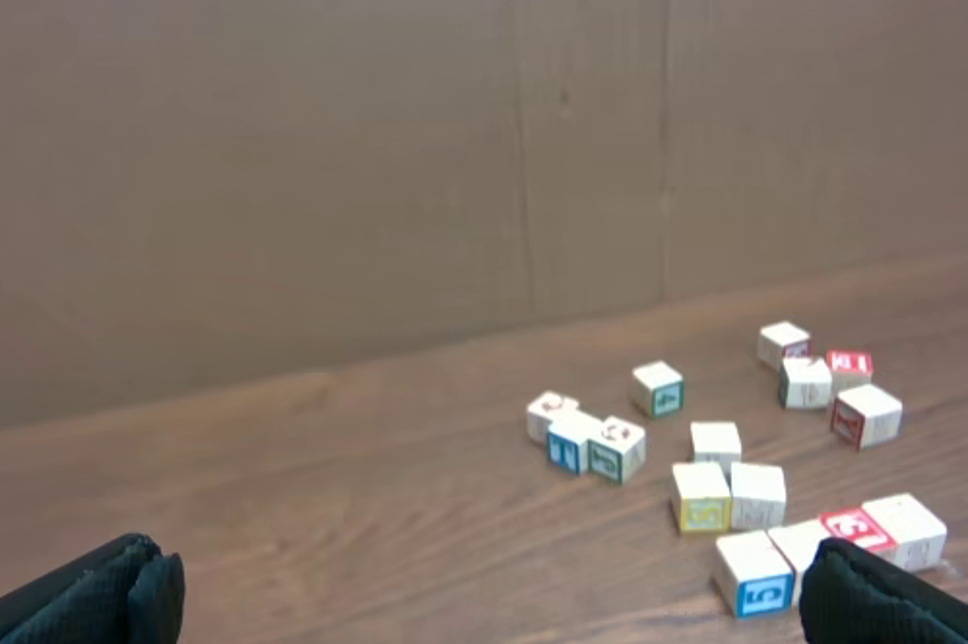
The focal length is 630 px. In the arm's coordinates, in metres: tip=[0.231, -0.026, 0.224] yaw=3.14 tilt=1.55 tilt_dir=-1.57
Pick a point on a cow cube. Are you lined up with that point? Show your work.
Cow cube: at (866, 416)
Going straight down, the gripper lands: below the image
Gap right in the image ~ 0.257 m
Gap up in the image ~ 0.297 m
Image right, in the arm's axes = (cos(yaw), sin(yaw)) = (cos(3.14), sin(3.14)) = (-1.000, 0.002)
Image up, in the arm's axes = (-sin(yaw), cos(yaw)) = (-0.002, -1.000)
Move = gap right * image right + gap up * image up = 0.257 * (-1.000, 0.002) + 0.297 * (-0.002, -1.000) = (-0.258, -0.296) m
Goal = tip + move = (0.231, -0.026) + (-0.258, -0.296) = (-0.027, -0.322) m
Length of the move = sqrt((-0.258)**2 + (-0.296)**2) = 0.393 m
Lined up (within 0.02 m)? 0.393 >= 0.02, so no
